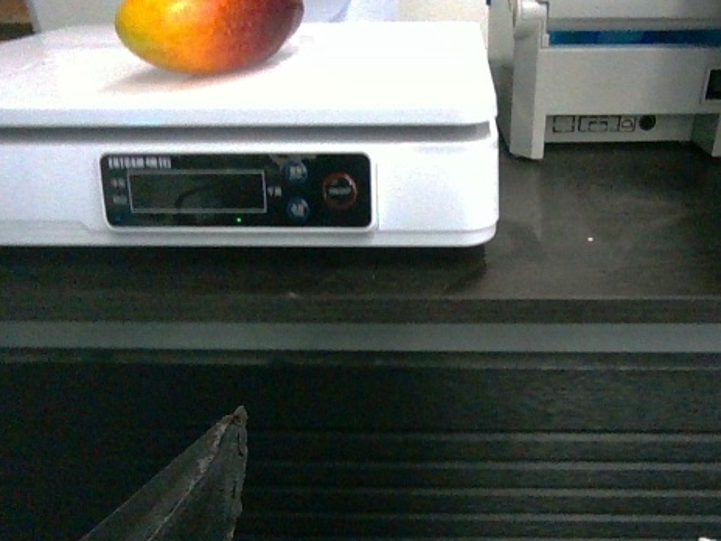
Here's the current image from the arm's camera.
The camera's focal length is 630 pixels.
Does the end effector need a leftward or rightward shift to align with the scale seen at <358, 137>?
left
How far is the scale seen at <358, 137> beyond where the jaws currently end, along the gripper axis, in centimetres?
22.8
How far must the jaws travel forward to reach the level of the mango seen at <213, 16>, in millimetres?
276
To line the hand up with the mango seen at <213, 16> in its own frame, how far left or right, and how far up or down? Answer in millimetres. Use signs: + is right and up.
(-130, 31)
